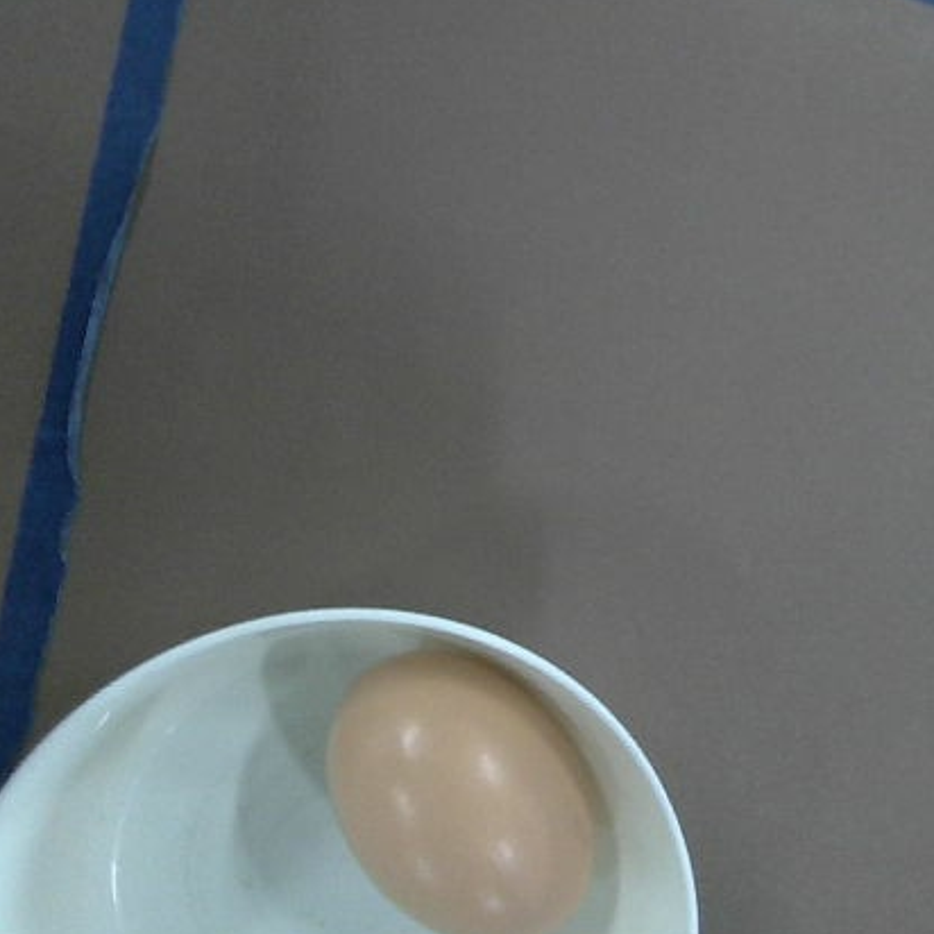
Q1. Where the egg is the reference, is the round white bowl @ x=157, y=860 right or left of it in the photo?
A1. Left.

Q2. Is the width of the egg shorter than 73 mm?
A2. Yes.

